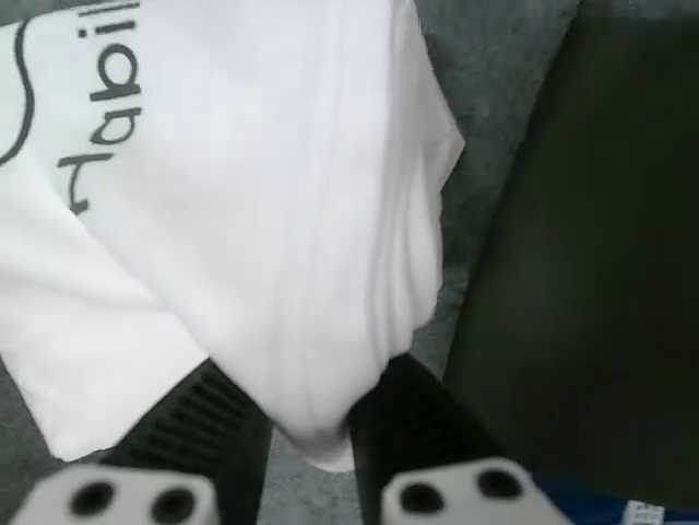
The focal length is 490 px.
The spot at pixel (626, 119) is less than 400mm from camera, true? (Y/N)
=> Y
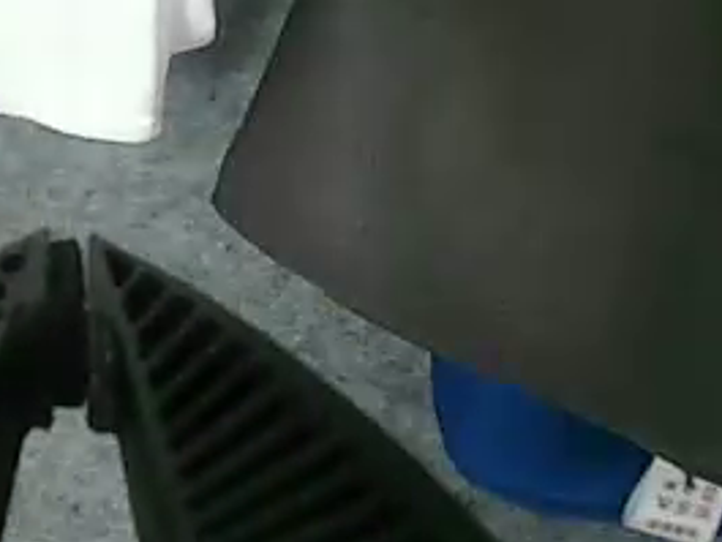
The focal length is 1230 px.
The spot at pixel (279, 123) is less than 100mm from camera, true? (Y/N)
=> N
